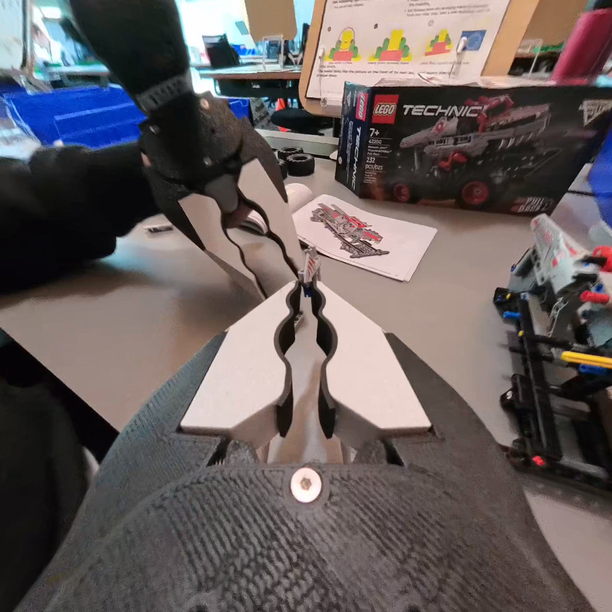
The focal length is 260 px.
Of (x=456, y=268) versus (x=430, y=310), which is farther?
(x=456, y=268)

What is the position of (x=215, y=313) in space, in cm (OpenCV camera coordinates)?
(-8.7, 0.7, 24.7)

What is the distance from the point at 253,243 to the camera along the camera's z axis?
33.4 cm

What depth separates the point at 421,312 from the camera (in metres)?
0.240

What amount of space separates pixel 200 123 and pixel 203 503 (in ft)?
0.759

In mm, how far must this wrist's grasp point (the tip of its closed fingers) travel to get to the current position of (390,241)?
213

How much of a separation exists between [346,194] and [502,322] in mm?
304

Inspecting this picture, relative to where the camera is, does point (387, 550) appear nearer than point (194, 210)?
Yes

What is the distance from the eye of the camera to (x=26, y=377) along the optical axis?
0.250 metres

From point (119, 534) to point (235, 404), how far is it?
0.031 meters

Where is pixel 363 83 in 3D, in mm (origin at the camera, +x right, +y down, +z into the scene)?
(98, -381, 439)

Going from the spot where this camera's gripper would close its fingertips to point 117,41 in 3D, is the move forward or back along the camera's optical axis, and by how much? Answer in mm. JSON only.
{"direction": "back", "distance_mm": 40}

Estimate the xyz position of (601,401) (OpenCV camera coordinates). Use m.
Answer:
(0.172, 0.056, 0.150)

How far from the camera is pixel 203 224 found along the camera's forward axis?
0.197m

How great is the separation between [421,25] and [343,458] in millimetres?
584

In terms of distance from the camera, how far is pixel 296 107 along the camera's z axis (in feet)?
7.983

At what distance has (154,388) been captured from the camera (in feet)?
0.636

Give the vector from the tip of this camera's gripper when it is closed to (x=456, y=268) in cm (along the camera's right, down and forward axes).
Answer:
(16.7, -2.7, 13.1)

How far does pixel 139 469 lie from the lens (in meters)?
0.055

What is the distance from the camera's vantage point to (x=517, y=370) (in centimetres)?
19.3

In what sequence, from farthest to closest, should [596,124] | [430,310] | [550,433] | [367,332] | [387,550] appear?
[596,124] > [430,310] > [550,433] > [367,332] > [387,550]

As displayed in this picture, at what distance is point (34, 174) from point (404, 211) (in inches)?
16.66

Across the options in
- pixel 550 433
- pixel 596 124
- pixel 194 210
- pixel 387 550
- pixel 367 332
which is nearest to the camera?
pixel 387 550

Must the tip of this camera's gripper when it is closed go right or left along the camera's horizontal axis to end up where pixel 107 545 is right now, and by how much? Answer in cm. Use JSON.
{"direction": "left", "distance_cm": 3.2}

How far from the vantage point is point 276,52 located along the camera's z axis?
1956 millimetres

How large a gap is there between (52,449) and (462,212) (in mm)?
508

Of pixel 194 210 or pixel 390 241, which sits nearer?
pixel 194 210
